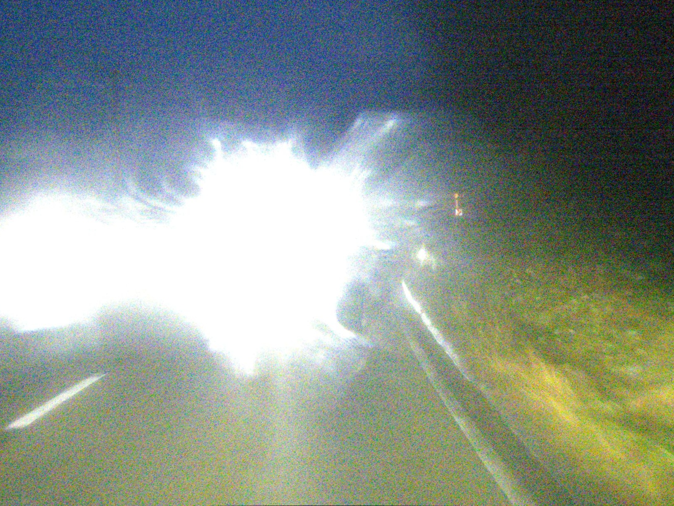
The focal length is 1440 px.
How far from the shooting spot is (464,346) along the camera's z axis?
17.2m

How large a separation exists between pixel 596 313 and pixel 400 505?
28.9 ft

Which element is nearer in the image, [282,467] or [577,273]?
[282,467]

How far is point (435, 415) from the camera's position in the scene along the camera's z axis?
39.4ft

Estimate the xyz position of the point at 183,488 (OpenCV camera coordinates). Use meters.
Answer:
(-0.90, 1.38, 8.52)

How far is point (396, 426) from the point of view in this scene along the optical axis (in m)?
11.2

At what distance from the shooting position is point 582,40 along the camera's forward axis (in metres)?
20.7

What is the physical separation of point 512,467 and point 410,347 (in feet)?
30.2

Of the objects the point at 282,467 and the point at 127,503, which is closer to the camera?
the point at 127,503

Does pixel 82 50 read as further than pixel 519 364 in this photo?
Yes

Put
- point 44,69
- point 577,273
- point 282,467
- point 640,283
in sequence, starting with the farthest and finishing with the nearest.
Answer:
1. point 44,69
2. point 577,273
3. point 640,283
4. point 282,467

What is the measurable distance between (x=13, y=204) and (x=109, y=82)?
3.61 metres

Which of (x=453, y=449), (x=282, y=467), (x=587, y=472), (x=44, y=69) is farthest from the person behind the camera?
(x=44, y=69)

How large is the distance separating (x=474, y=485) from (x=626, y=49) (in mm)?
13019

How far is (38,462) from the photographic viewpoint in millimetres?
9279

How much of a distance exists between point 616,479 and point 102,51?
27179mm

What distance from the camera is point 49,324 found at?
3351 centimetres

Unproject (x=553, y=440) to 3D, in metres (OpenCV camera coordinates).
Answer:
(1.49, 1.28, 9.95)

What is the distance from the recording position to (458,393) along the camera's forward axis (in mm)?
13661

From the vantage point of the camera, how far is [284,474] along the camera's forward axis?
9.08 m

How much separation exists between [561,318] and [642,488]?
32.9ft

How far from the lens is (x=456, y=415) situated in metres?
12.1

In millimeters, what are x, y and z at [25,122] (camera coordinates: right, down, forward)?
(-7221, -2996, 33359)
